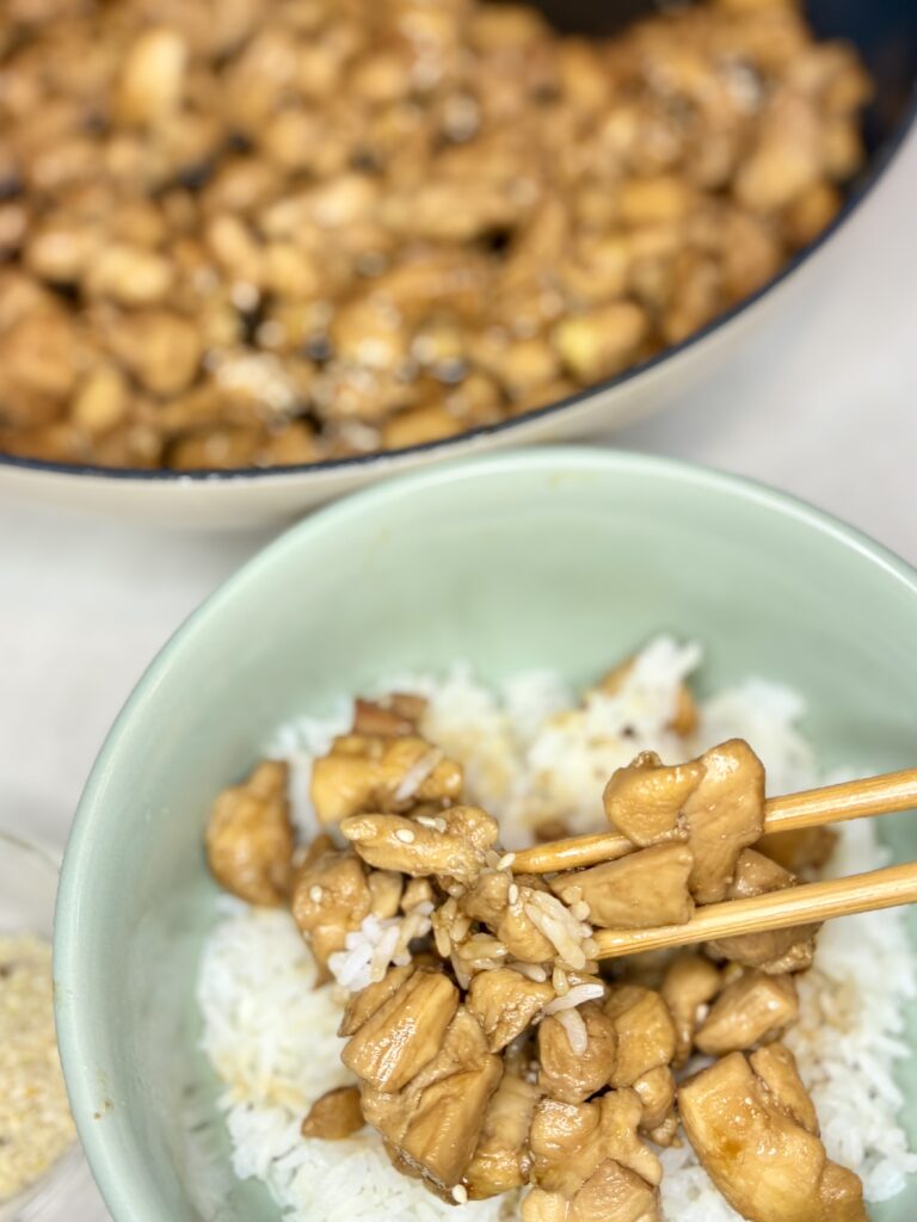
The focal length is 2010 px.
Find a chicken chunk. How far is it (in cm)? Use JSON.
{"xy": [441, 1105], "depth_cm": 33.1}
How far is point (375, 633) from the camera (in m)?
0.416
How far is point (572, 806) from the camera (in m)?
0.398
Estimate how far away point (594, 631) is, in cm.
42.3
